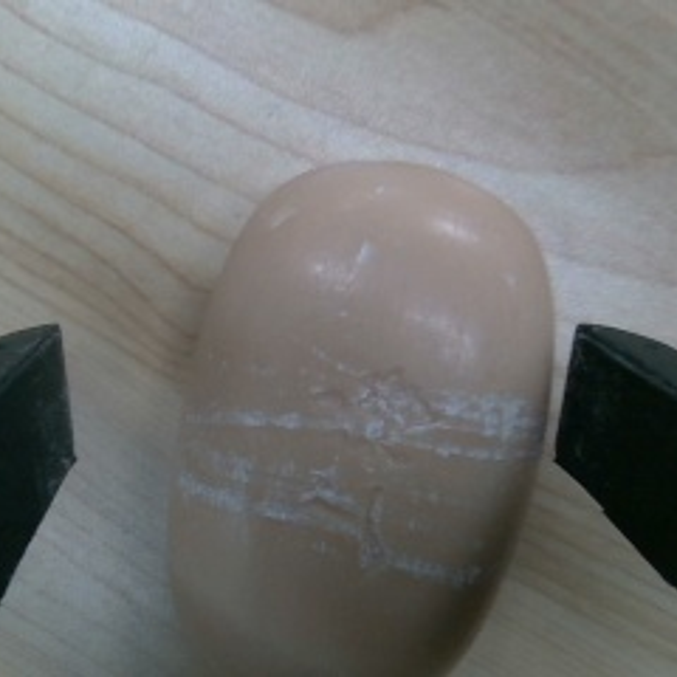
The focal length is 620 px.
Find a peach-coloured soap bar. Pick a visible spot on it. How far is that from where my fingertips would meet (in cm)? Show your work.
Where the fingertips would meet: pixel (329, 373), depth ≈ 11.2 cm
Peach-coloured soap bar: pixel (362, 432), depth ≈ 7.8 cm
Forward = object depth − fingertip depth = 7.8 − 11.2 = -3.4 cm
Right of the fingertips ≈ 0.2 cm
Down from the fingertips ≈ 0.6 cm
Distance = √(forward² + right² + down²) = √((-3.4)² + 0.2² + 0.6²) = 3.5 cm
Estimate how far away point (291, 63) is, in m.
0.11
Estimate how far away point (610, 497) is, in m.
0.09
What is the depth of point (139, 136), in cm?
11.3
